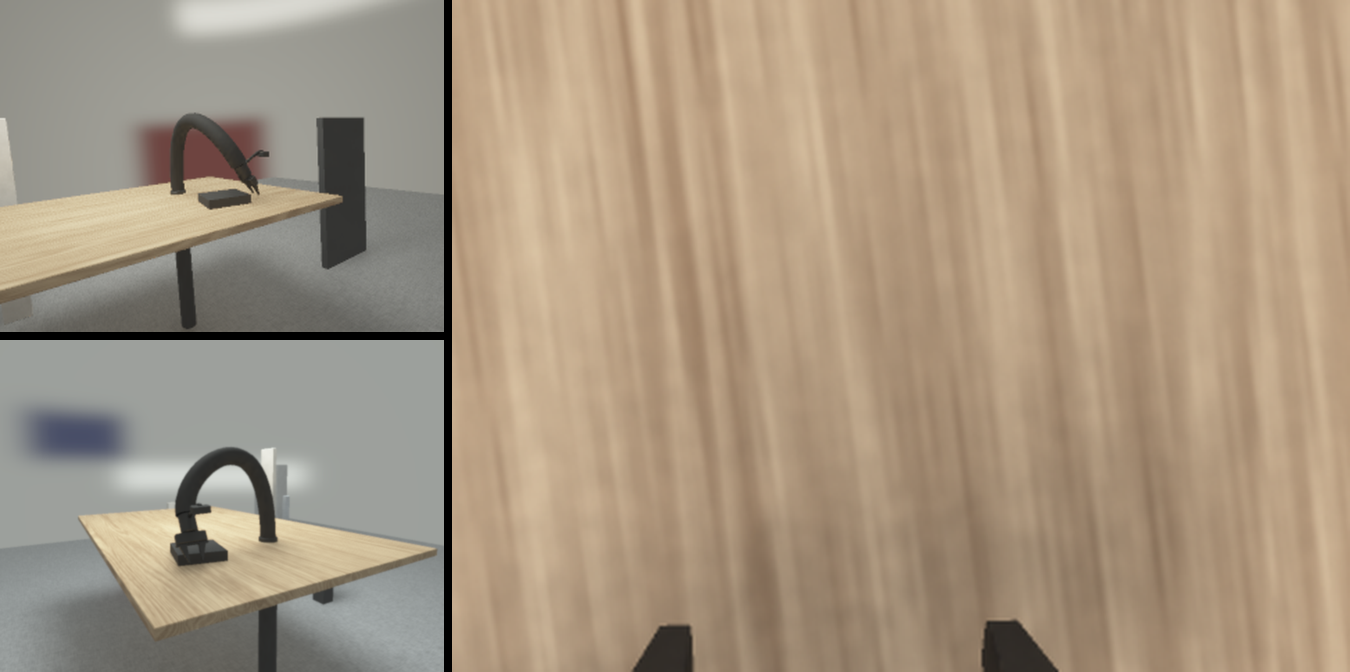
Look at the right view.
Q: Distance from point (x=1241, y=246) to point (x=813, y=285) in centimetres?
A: 6.8 centimetres
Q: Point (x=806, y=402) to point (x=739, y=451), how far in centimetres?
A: 1.3 centimetres
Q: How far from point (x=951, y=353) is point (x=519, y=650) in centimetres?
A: 8.6 centimetres
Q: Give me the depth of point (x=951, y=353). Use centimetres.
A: 19.0 centimetres
